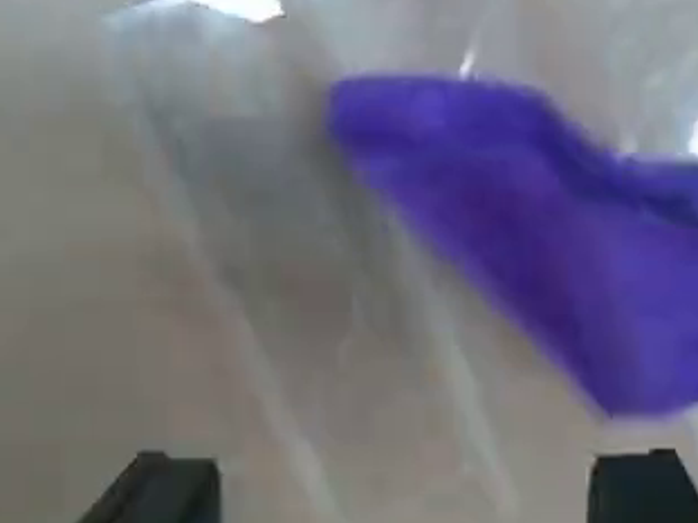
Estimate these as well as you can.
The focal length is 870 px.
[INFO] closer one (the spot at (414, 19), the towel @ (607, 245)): the towel @ (607, 245)
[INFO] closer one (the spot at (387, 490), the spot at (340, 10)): the spot at (340, 10)
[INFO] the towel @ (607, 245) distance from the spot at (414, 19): 17.0cm
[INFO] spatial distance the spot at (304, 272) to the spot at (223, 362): 6.3cm
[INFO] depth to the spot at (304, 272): 46.8cm
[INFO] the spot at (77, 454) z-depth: 46.9cm
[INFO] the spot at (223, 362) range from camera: 47.2cm
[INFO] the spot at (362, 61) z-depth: 44.4cm
